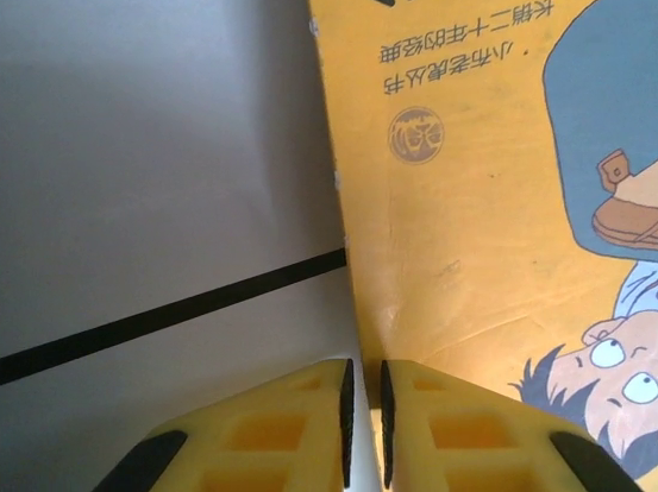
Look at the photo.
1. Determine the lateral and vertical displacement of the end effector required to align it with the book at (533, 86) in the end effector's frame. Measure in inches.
1.3 inches to the right, then 2.1 inches up
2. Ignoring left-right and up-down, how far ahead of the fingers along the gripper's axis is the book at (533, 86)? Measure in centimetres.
around 2.6 centimetres
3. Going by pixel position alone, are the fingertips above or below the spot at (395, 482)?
above
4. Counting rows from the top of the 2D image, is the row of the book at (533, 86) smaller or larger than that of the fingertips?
smaller
